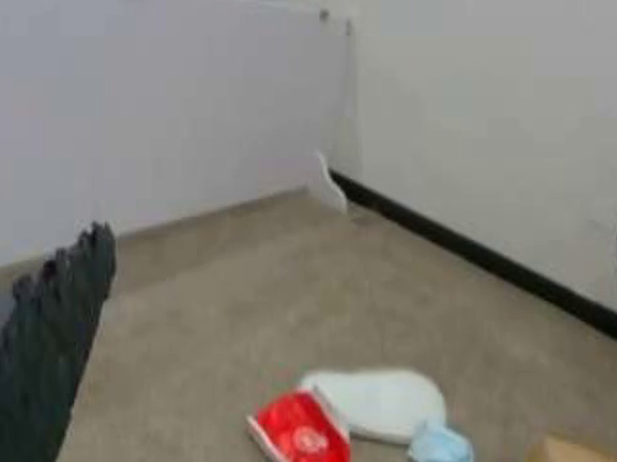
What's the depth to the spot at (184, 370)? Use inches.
40.0
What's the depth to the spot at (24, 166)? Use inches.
42.6
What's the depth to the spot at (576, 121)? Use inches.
62.1
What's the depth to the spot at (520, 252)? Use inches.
65.9
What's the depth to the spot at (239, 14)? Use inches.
57.3
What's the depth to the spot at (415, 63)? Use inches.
70.9
